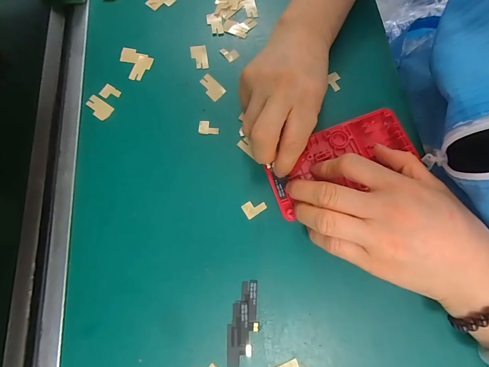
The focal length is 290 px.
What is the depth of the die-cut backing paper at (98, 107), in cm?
27.3
